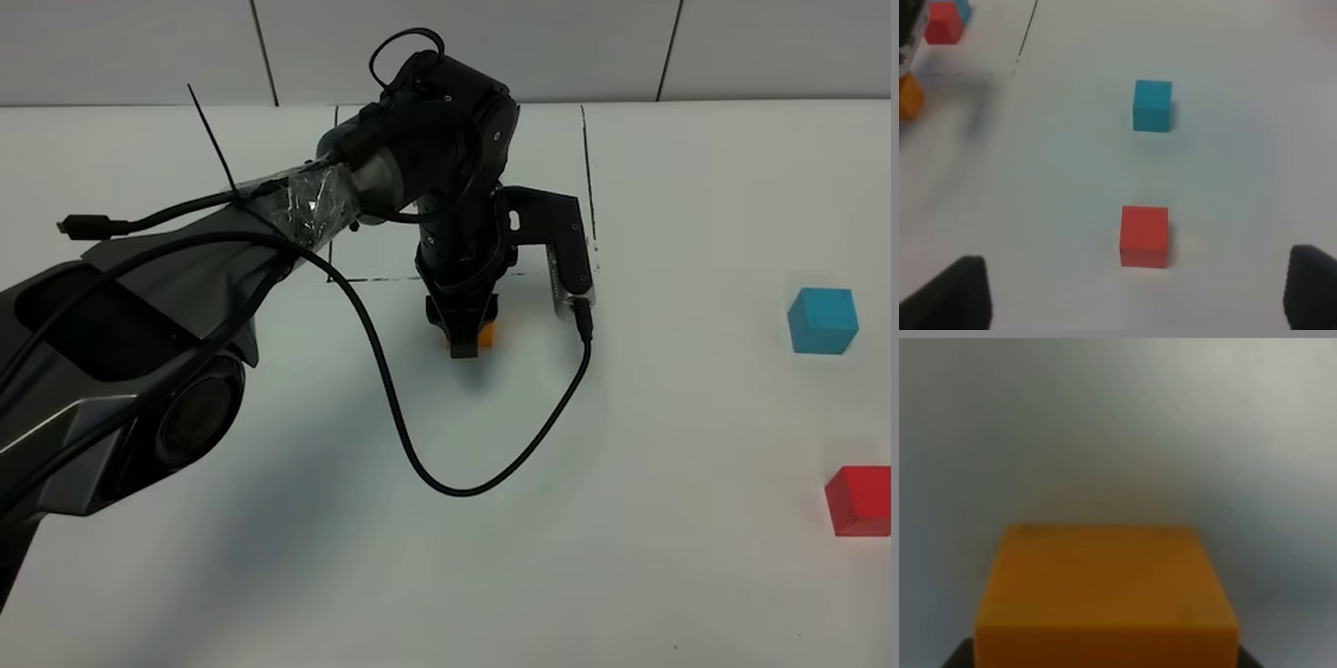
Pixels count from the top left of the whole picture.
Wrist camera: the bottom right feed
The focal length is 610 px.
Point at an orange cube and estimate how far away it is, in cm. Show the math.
Location: (1105, 630)
Opposite edges: (974, 638), (1237, 638)
Size in pixels = 1237 - 974 = 263 px
True size ≈ 4.1 cm
Distance = focal length × true size / size in pixels = 610 × 4.1 / 263 = 9.5 cm
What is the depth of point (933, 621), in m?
0.14
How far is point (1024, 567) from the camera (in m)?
0.11
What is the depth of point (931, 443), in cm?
12.5
